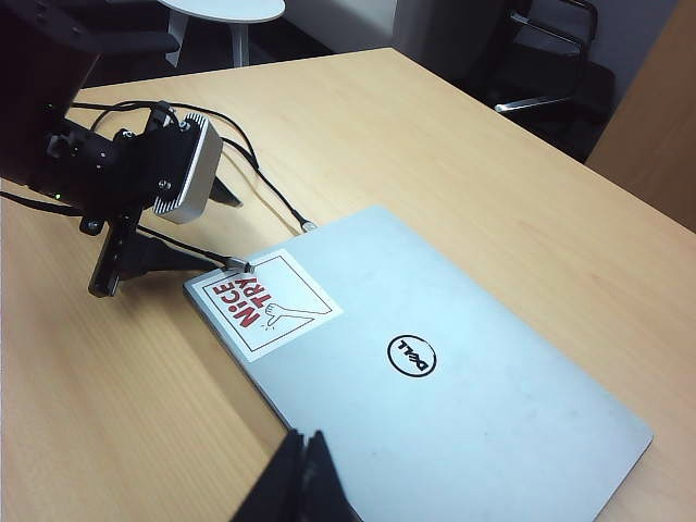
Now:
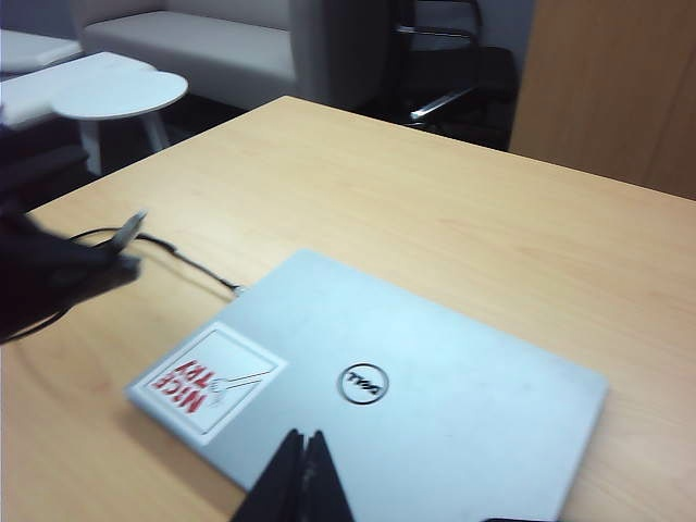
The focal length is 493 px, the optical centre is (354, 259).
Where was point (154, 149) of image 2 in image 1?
[236, 62]
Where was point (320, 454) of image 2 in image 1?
on the gripper
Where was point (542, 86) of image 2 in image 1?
[636, 120]
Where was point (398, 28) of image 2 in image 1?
[511, 15]
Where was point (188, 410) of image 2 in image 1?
[241, 323]
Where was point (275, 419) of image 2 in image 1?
[321, 360]
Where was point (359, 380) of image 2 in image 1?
[408, 350]
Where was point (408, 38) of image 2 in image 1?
[516, 28]
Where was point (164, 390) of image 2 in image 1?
[222, 297]
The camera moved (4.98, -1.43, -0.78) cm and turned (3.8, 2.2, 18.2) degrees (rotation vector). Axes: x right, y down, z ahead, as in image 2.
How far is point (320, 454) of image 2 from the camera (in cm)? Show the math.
Same point in image 1: it moves with the camera, so can't triangulate
Depth ≈ 9.2 cm
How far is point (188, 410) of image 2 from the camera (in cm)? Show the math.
Same point in image 1: (241, 323)
Lens distortion: small
Without the rotation = (241, 323) rotated by (-3.8, -2.2, -18.2) degrees = (251, 393)
Disparity in x = 251 - 188 = 63 px
Pixels from centre = 251 - 354 = -103 px
Depth = (focal length · move right - pixels from centre · move ahead) / disparity = (493 · 4.98 - (-103) · (-0.78)) / 63 = (2455.14 - 80.34) / 63 = 2374.8 / 63 = 37.7 cm
